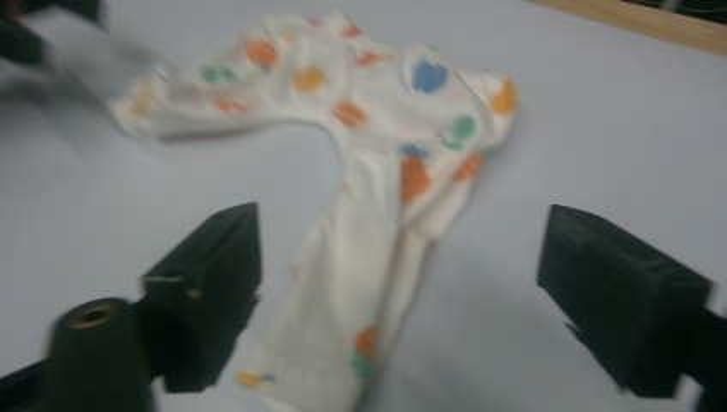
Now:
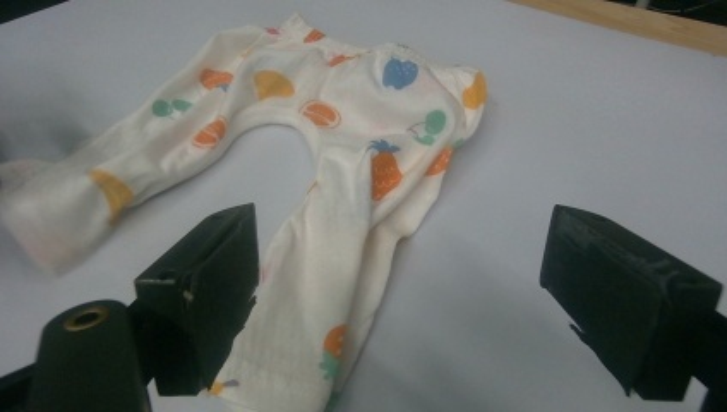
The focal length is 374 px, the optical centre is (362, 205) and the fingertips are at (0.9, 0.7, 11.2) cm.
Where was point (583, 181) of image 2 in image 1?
[606, 188]
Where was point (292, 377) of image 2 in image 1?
[326, 375]
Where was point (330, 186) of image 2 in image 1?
[359, 188]
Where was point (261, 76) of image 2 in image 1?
[296, 67]
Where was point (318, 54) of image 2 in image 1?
[351, 50]
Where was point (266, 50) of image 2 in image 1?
[304, 39]
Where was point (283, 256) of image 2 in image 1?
[315, 256]
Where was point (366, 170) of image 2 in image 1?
[395, 174]
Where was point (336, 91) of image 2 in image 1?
[367, 92]
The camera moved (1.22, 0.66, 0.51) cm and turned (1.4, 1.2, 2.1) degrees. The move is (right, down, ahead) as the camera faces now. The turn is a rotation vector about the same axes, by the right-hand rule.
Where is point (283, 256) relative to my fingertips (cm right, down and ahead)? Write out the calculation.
In image 1: (315, 256)
Lens distortion: small
With the camera's turn undone = (315, 256) rotated by (-1.4, -1.2, -2.1) degrees = (309, 267)
Parallax in x = 309 - 283 = 26 px
Pixels from centre = 309 - 362 = -53 px
Depth = (focal length * move right - pixels from centre * move ahead) / parallax = (374 * 1.22 - (-53) * 0.51) / 26 = (456.28 - (-27.03)) / 26 = 483.31 / 26 = 18.6 cm
Right of the camera = (x - centre x) * depth / focal length = (283 - 362) * 18.6 / 374 = -3.9 cm
Down from the camera = (y - centre y) * depth / focal length = (256 - 205) * 18.6 / 374 = 2.5 cm
Offset = (right, down, depth) - fingertips = (-3.9, 2.5, 18.6) - (0.9, 0.7, 11.2) = (-4.8, 1.8, 7.4) cm
Between the fingers? no
